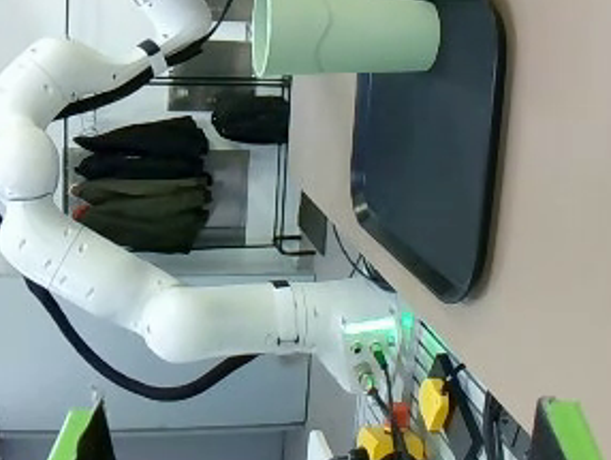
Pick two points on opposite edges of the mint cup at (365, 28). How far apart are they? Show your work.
Actual size: about 16.9 cm
Edges: (253, 28), (439, 28)
Size in pixels = 439 - 253 = 186 px
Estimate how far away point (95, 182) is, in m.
4.225
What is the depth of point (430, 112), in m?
0.693
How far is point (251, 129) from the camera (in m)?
4.310
